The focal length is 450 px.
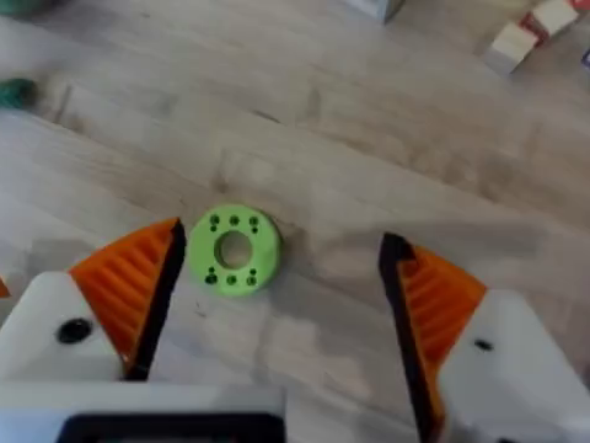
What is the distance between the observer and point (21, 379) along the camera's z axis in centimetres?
11.9

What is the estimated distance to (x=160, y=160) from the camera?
0.456 m

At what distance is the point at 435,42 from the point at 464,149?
109 mm

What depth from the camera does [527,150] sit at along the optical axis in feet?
1.403

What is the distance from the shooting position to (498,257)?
42.3 centimetres

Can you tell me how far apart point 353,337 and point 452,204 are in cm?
15.6

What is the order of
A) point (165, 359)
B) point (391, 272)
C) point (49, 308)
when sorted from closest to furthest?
point (49, 308), point (391, 272), point (165, 359)

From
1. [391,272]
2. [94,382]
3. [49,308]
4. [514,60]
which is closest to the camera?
[94,382]

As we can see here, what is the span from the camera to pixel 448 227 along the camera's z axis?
42.8 cm

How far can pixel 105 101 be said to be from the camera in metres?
0.466

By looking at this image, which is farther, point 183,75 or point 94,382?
point 183,75

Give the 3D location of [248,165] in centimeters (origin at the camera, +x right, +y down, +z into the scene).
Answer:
(-4.6, -5.6, 44.8)

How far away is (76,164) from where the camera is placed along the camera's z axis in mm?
463

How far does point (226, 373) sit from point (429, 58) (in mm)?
364

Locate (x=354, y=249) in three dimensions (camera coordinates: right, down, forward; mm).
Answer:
(57, 26, 434)

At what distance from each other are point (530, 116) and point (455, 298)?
321 mm

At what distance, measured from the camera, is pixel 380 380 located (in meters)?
0.424

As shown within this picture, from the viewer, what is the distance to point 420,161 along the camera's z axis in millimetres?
435

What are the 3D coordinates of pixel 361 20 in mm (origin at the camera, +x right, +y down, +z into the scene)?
(67, -201, 450)

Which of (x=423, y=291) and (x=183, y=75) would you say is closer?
(x=423, y=291)

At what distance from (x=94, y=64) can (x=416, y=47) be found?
0.334 metres

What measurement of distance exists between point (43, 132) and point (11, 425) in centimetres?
43.6
